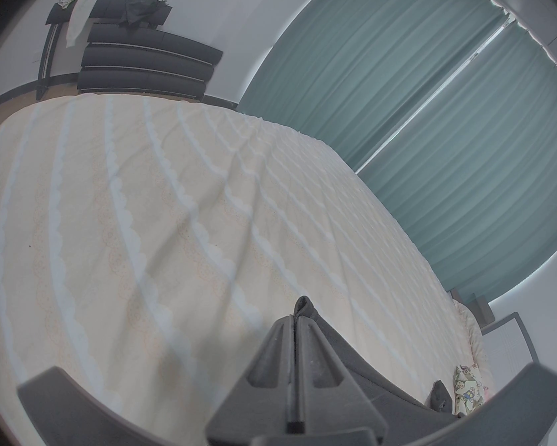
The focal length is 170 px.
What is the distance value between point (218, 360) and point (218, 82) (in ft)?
7.25

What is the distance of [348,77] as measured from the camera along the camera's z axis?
1.16m

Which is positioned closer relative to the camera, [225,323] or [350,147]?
[225,323]

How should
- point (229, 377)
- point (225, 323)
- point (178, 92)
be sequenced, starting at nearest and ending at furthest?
point (229, 377)
point (225, 323)
point (178, 92)

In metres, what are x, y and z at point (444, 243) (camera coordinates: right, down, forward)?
(1.387, 0.155, 1.057)

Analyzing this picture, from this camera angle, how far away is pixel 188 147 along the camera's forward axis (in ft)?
0.93

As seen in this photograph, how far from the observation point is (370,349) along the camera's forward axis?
8.29 inches

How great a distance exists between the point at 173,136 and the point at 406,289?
2.306 feet

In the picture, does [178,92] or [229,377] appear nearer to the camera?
[229,377]

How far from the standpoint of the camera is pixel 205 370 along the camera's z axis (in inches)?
4.34

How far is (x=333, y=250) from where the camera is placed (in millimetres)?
325

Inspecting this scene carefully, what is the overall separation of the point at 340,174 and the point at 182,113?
67.2cm

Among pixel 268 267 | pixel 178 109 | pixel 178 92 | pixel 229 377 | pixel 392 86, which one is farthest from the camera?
pixel 178 92

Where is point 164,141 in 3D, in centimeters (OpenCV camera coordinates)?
(-19.7, -14.0, 25.5)

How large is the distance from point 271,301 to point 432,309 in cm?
71.9

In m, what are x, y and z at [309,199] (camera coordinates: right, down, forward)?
(0.072, -0.056, 0.406)

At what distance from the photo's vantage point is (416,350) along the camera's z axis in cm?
26.5

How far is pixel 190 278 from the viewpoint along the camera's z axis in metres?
0.16

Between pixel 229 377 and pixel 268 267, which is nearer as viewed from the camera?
pixel 229 377

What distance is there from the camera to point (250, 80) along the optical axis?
1.70 m

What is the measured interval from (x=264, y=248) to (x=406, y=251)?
76.2cm

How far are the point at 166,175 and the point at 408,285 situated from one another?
69.0 cm

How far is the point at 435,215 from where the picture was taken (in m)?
1.07
